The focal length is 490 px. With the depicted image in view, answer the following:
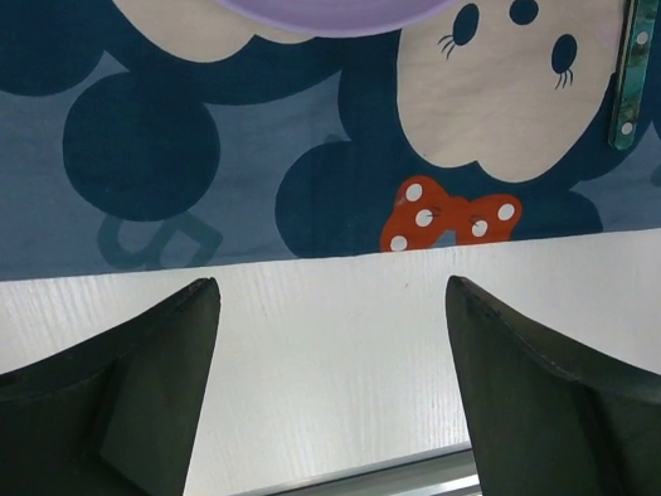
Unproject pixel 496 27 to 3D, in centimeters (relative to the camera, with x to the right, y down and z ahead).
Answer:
(8.2, -10.9, 23.7)

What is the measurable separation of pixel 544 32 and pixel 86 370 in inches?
9.97

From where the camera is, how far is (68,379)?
0.248 feet

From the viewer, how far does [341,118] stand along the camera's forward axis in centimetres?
24.0

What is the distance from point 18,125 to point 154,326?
0.174m

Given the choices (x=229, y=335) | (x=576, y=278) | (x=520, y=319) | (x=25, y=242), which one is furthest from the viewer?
(x=576, y=278)

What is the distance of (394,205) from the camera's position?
0.262 m

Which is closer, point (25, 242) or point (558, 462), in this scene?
point (558, 462)

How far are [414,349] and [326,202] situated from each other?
0.111 metres

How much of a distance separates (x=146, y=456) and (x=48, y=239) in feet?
0.608

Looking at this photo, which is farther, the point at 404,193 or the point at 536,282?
the point at 536,282

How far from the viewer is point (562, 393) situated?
0.245 ft

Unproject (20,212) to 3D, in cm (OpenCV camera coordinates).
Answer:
(-15.0, -1.7, 23.4)

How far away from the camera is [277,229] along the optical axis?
0.844ft

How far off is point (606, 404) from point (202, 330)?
9.7 centimetres

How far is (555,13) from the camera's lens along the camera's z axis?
0.239 metres

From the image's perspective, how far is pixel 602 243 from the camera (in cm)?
29.5

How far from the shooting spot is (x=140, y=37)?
0.703 feet

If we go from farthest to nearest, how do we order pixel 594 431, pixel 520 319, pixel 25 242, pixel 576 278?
pixel 576 278 → pixel 25 242 → pixel 520 319 → pixel 594 431

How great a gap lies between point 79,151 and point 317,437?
217 mm

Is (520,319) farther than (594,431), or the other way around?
(520,319)

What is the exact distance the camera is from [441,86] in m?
0.244

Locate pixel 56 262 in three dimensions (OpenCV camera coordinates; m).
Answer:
(-0.138, 0.007, 0.246)
